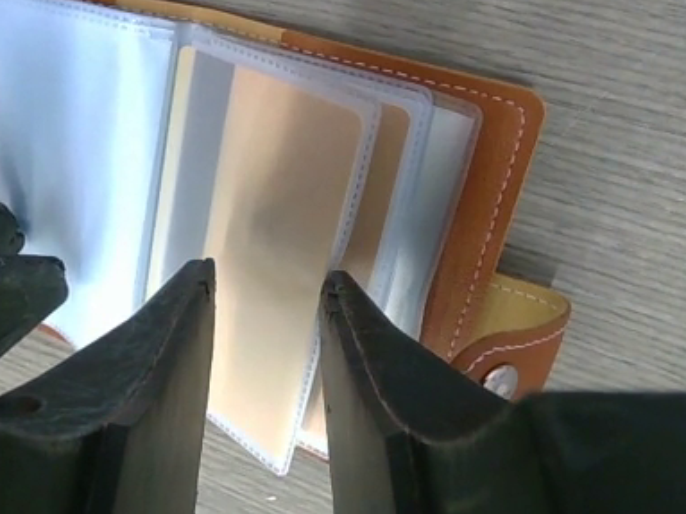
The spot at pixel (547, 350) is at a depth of 16.3 centimetres.
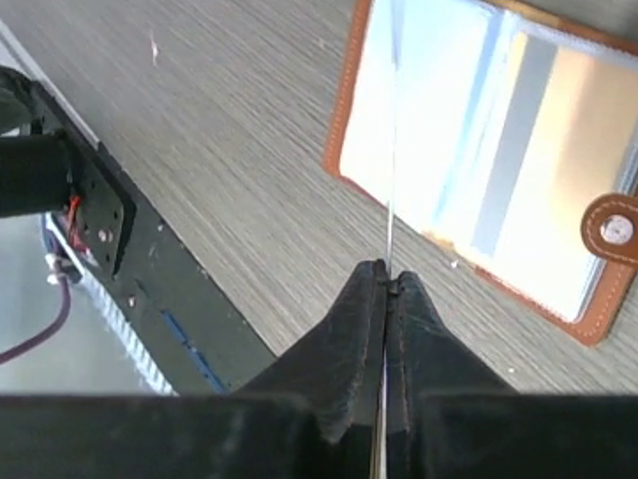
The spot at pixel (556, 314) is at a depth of 24.6 centimetres.
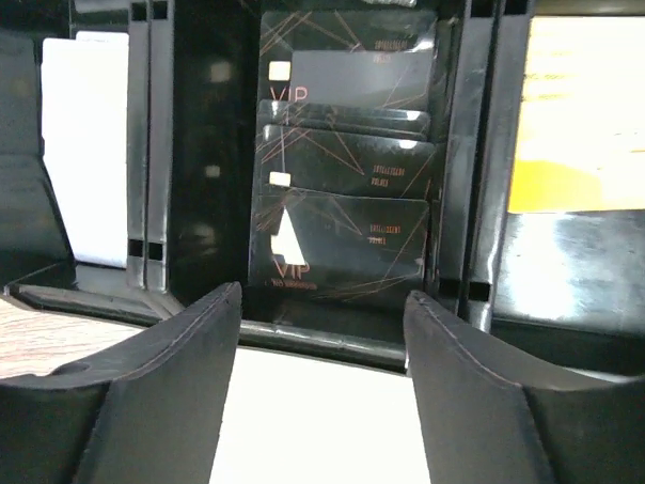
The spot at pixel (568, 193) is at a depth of 17.3 centimetres.
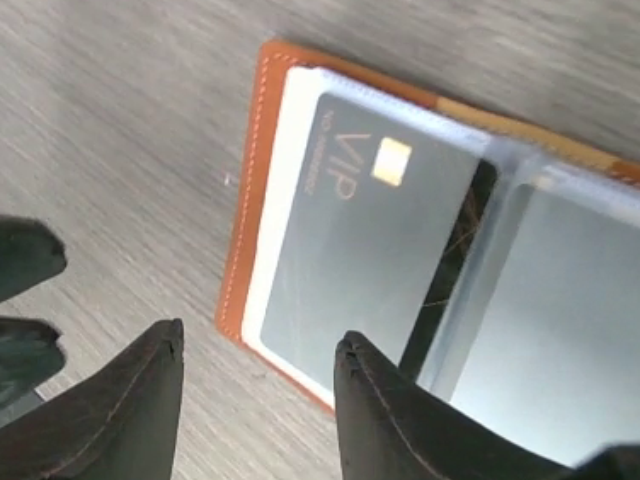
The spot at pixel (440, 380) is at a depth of 18.2 centimetres.
